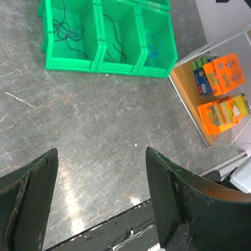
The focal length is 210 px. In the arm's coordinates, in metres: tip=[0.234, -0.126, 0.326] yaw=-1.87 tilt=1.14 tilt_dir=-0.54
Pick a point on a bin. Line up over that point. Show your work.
Bin: pixel (90, 65)
Spot straight below the gripper: (32, 164)
Offset right in the image: about 0.110 m
Offset up in the image: about 0.227 m
Image right, in the arm's axes = (cos(yaw), sin(yaw)) = (cos(-1.87), sin(-1.87)) = (-0.295, -0.956)
Image up, in the arm's axes = (-sin(yaw), cos(yaw)) = (0.956, -0.295)
Move = offset right * image right + offset up * image up = 0.110 * (-0.295, -0.956) + 0.227 * (0.956, -0.295) = (0.185, -0.172) m
New position = tip + move = (0.234, -0.126) + (0.185, -0.172) = (0.419, -0.298) m
Length of the move = sqrt(0.185^2 + (-0.172)^2) = 0.253 m
Lined up before moving (within 0.02 m)? 0.253 >= 0.02, so no
